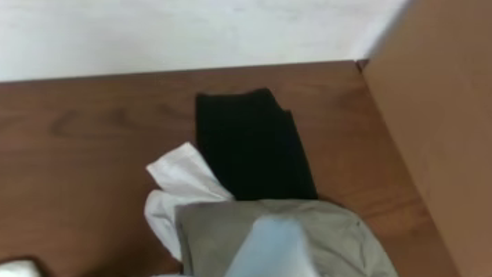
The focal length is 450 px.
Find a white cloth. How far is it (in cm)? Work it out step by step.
Location: (183, 175)
Opposite edges: (148, 223), (214, 174)
Size in the image = sqrt((214 - 148)^2 + (223 - 174)^2) = 82 px
Real size: about 11.8 cm
Distance from the camera = focal length * real size / size in the image = 450 * 11.8 / 82 = 64.8 cm
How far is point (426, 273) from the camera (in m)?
0.659
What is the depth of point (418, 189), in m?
0.731
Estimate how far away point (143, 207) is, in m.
0.623
